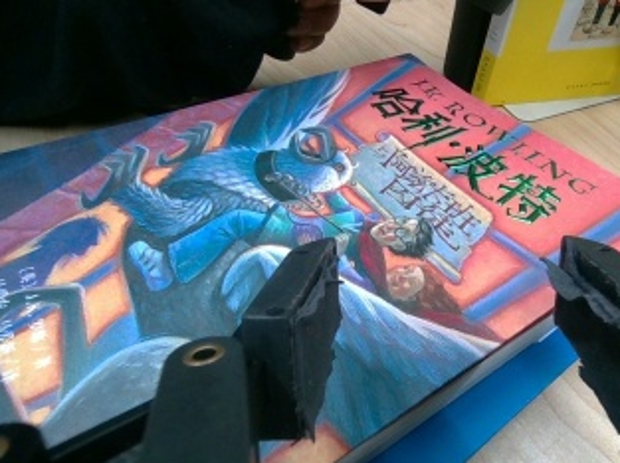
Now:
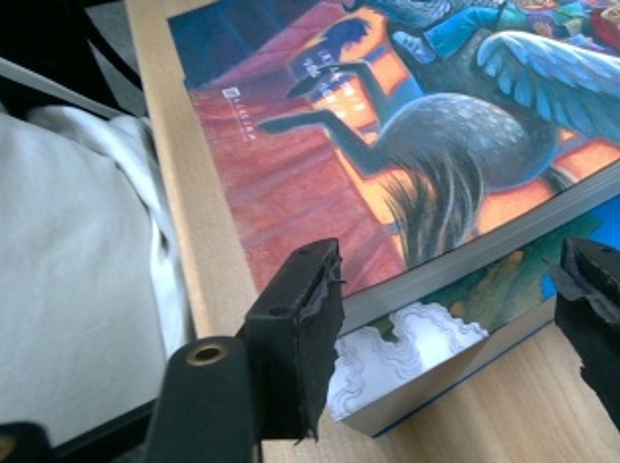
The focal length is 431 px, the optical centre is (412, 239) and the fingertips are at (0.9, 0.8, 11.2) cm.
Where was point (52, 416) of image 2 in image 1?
out of view
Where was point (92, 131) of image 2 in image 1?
out of view
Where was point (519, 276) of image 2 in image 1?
out of view
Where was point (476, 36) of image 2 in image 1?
[230, 252]
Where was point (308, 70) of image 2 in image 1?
out of view
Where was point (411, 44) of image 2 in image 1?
[147, 261]
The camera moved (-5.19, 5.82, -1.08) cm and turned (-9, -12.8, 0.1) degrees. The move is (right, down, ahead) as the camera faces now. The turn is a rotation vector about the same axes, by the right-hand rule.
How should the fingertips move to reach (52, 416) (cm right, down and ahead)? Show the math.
In image 1: out of view, so can't triangulate
Estimated depth ≈ 14.7 cm
Right of the camera = (x - centre x) × depth / focal length = (52 - 412) × 14.7 / 431 = -12.3 cm
Down from the camera = (y - centre y) × depth / focal length = (416 - 239) × 14.7 / 431 = 6.0 cm
Offset = (right, down, depth) - fingertips = (-12.3, 6.0, 14.7) - (0.9, 0.8, 11.2) = (-13.2, 5.2, 3.5) cm
If I closed now, would that point be between the fingertips? no
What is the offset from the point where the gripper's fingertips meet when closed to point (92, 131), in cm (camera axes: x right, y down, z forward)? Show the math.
In image 1: out of view, so can't triangulate
Estimated depth ≈ 26.3 cm
Right of the camera ≈ -19.8 cm
Down from the camera ≈ -6.6 cm
Offset = (right, down, depth) - fingertips = (-19.8, -6.6, 26.3) - (0.9, 0.8, 11.2) = (-20.7, -7.4, 15.1) cm
If I closed now, would that point be between the fingertips? no
